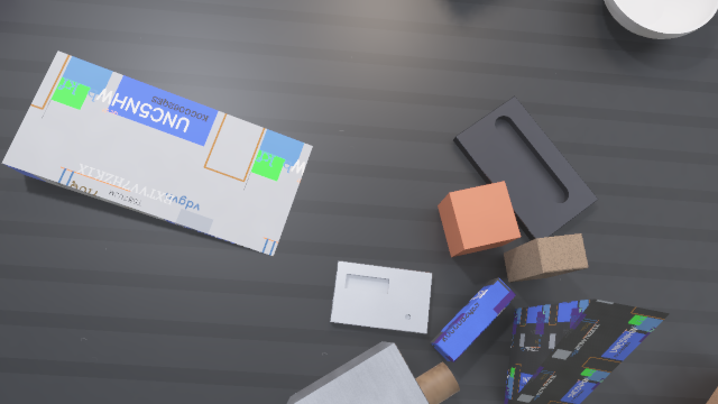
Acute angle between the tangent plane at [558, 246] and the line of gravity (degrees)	90 degrees
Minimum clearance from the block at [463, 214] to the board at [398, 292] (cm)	2 centimetres
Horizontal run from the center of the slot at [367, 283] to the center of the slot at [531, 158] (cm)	17 centimetres
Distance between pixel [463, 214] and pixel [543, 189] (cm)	9 centimetres
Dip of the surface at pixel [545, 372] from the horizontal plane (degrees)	59 degrees
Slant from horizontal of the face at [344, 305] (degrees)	0 degrees
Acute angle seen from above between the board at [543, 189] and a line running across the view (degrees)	54 degrees
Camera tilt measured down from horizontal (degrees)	76 degrees
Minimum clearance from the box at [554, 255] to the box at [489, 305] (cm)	1 centimetre
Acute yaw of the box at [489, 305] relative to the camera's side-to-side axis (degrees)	44 degrees
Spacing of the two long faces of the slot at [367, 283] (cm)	1 centimetre
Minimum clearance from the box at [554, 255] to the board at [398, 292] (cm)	6 centimetres
